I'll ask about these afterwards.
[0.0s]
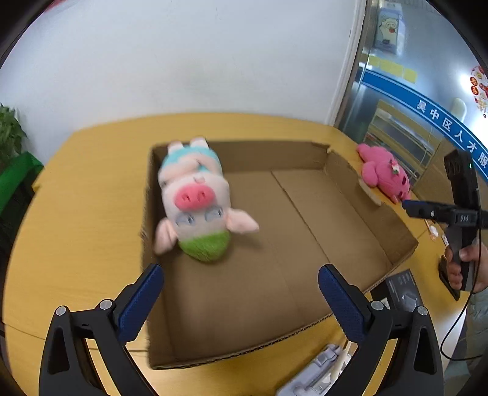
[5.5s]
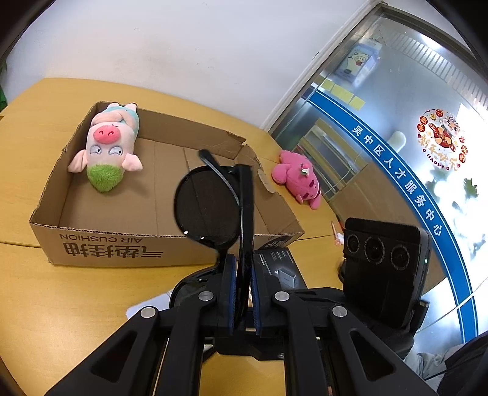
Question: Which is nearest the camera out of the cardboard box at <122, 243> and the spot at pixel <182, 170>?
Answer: The cardboard box at <122, 243>

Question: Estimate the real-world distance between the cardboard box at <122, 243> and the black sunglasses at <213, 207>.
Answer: About 129mm

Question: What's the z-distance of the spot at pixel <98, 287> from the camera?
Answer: About 176mm

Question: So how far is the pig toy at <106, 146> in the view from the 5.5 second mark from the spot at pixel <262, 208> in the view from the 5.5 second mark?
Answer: About 372mm

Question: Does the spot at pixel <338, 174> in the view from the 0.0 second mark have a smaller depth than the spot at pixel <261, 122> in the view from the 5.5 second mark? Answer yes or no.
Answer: Yes

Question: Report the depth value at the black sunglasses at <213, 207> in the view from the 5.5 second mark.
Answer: About 117mm

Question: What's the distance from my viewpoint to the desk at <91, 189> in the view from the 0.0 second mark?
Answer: About 321mm

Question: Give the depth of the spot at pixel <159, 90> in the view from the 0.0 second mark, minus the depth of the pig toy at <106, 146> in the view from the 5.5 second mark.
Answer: 365mm

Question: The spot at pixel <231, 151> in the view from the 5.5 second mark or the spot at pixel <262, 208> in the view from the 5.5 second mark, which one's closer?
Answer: The spot at pixel <262, 208> in the view from the 5.5 second mark

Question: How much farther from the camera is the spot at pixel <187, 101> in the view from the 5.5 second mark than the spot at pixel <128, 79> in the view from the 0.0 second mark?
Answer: 287mm

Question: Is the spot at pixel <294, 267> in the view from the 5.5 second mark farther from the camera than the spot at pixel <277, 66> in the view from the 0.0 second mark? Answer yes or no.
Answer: No

